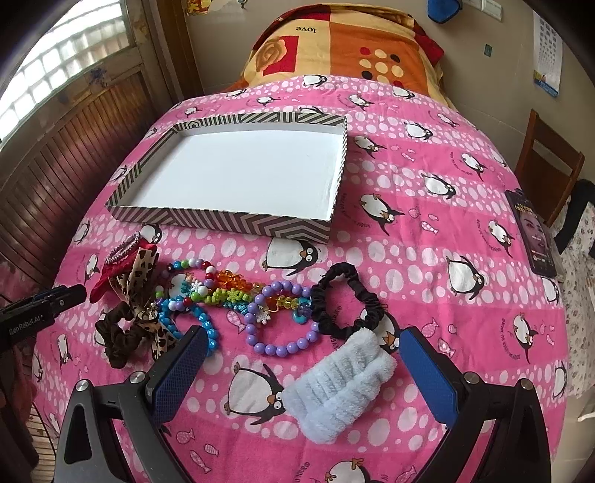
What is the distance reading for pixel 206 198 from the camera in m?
0.273

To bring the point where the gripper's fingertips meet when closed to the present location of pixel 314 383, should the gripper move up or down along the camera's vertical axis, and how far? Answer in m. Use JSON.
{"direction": "down", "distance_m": 0.040}

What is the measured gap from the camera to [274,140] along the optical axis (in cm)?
32.6

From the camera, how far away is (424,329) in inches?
7.01

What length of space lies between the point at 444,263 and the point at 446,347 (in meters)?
0.089

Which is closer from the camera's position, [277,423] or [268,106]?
[277,423]

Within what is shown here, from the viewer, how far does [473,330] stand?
0.172 meters

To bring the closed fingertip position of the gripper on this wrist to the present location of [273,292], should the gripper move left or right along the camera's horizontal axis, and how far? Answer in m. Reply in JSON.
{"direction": "left", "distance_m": 0.023}

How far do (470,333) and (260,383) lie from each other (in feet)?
0.658

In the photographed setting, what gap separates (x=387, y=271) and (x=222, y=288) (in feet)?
0.517

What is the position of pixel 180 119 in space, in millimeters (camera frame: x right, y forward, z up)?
(-273, 398, 331)

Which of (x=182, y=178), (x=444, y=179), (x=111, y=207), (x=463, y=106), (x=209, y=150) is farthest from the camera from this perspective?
(x=463, y=106)

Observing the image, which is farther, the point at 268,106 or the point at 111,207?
the point at 268,106

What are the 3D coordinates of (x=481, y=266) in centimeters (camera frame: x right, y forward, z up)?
(21.0, 20.5, -0.4)

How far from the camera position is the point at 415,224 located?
237mm

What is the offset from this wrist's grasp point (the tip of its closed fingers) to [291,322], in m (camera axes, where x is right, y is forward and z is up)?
(-0.008, 0.063, -0.014)

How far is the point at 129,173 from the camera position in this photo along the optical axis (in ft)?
0.901

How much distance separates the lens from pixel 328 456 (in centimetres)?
13.2

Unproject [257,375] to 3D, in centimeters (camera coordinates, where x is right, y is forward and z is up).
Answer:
(-3.5, 17.1, -9.2)

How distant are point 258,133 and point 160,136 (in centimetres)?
24.0

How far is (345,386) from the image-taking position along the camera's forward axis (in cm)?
13.1

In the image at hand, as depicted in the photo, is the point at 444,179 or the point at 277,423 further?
the point at 444,179

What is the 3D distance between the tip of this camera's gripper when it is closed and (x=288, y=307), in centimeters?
6.1

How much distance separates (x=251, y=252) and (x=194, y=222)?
0.256 ft

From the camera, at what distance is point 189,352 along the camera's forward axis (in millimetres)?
88

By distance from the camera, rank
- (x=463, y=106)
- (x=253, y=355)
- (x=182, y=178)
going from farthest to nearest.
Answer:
1. (x=463, y=106)
2. (x=182, y=178)
3. (x=253, y=355)

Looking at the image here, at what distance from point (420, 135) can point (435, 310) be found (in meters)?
0.311
